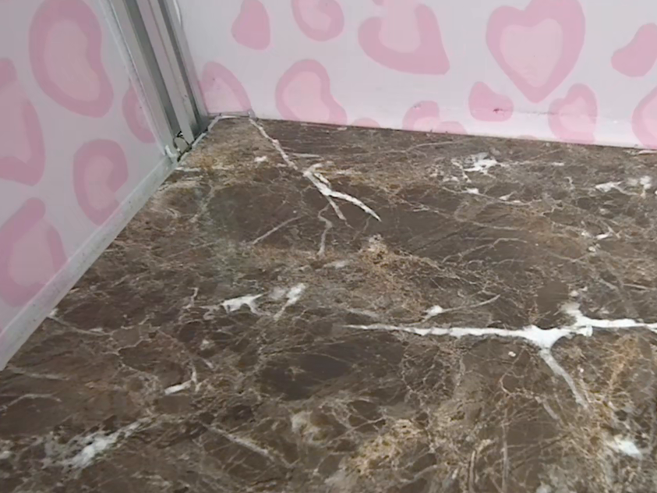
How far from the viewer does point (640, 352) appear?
22.9cm

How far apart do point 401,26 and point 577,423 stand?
0.319m

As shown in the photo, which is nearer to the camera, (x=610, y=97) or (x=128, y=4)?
(x=610, y=97)

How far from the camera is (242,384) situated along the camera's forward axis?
0.259m

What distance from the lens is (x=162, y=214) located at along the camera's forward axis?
376 millimetres

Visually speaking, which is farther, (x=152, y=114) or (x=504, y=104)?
(x=152, y=114)

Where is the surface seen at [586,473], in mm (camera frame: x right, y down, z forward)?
(104, 87, 189)

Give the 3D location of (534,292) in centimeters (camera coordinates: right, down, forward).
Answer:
(11.3, 2.3, 27.4)

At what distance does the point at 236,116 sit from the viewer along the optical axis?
510mm

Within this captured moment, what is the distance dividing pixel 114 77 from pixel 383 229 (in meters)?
0.250

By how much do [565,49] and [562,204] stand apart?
0.132 meters

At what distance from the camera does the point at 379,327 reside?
0.272m

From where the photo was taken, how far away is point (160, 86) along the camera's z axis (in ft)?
1.604

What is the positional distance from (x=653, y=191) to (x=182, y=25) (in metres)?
0.382

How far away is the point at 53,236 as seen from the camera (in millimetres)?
419

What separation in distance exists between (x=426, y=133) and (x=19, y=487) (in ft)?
1.049

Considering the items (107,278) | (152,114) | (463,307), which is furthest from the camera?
(152,114)

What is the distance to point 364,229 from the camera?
33.8 centimetres

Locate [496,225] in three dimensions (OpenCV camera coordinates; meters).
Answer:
(0.106, -0.013, 0.324)

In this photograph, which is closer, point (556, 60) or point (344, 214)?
point (344, 214)

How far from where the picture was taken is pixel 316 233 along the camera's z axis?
0.340m

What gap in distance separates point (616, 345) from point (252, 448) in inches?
7.02

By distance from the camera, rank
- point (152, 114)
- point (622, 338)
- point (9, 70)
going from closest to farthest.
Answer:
point (622, 338) → point (9, 70) → point (152, 114)
